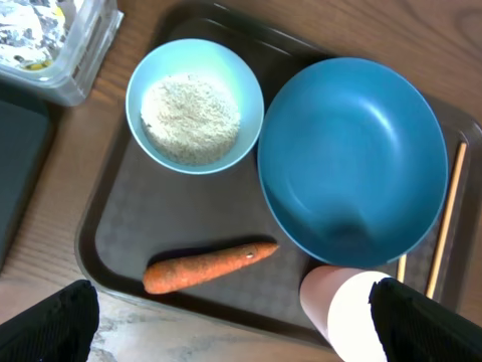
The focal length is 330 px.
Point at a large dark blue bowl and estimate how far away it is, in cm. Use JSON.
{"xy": [353, 164], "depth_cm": 35.8}
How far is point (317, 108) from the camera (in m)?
0.35
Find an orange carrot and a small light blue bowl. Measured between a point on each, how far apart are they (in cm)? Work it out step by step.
Orange carrot: at (173, 275), depth ≈ 28.6 cm
Small light blue bowl: at (188, 55), depth ≈ 29.9 cm
Difference across the image ≈ 19.8 cm
Depth difference = 29.9 − 28.6 = 1.3 cm
Straight-line distance = √(difference across the image² + depth difference²) = √(19.8² + 1.3²) = 19.8 cm
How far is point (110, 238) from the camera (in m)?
0.30
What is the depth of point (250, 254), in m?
0.31
